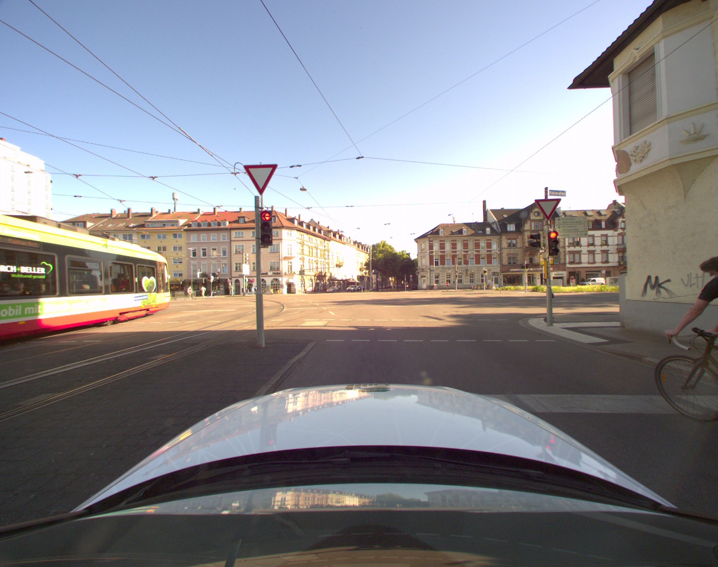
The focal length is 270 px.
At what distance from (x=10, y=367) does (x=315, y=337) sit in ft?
18.6

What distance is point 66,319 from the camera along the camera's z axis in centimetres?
818

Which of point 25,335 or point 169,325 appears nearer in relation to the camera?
point 25,335

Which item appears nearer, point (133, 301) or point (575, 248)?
point (133, 301)

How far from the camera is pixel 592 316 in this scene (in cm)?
1035

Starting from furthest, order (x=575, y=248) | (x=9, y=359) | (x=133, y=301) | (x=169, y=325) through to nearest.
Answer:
(x=575, y=248) → (x=133, y=301) → (x=169, y=325) → (x=9, y=359)

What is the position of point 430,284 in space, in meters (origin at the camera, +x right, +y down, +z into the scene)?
(14.20, 0.59, 57.41)

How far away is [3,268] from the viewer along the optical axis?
6.41m

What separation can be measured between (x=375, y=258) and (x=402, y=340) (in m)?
61.3

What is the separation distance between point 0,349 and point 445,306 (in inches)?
652

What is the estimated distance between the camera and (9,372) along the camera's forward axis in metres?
4.63

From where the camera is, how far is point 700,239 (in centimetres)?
586

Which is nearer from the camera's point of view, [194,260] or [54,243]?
[54,243]

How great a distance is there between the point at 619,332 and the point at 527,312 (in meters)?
5.72

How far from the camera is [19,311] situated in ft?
22.3

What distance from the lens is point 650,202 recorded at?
6.83 m

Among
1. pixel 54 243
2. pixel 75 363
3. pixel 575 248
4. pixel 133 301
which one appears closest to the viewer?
pixel 75 363

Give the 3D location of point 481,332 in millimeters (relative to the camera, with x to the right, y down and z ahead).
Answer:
(3528, 1492, 8084)

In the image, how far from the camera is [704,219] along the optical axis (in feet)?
19.0

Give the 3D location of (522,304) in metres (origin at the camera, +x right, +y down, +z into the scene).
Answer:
(9.71, 1.38, 16.45)

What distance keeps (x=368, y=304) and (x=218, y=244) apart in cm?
5219

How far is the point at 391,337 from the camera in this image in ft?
24.4

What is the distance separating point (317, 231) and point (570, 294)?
196 feet
